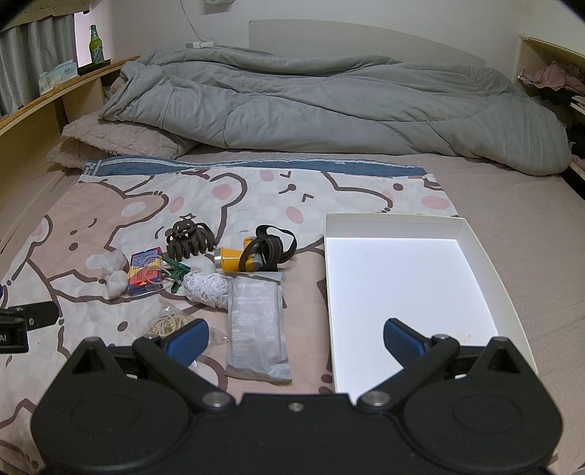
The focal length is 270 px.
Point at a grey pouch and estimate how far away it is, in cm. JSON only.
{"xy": [256, 355], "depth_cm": 29.3}
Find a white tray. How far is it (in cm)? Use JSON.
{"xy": [423, 271], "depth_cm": 40.6}
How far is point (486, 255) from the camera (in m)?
0.363
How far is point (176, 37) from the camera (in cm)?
85.7
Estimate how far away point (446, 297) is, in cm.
36.8
